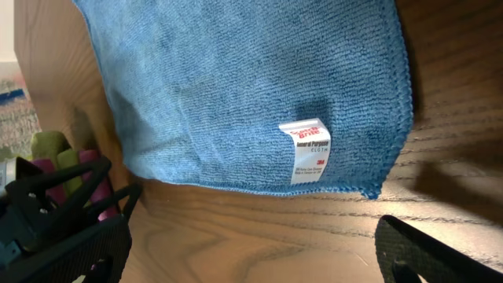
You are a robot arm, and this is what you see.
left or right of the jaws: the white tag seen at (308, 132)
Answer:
right
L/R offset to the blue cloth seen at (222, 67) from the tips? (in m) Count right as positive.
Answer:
-0.017
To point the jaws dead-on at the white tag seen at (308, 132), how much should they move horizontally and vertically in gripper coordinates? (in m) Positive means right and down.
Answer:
[0.028, -0.025]
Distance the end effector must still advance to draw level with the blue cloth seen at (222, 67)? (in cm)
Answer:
9.1
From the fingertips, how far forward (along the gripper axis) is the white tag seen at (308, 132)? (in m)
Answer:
0.039
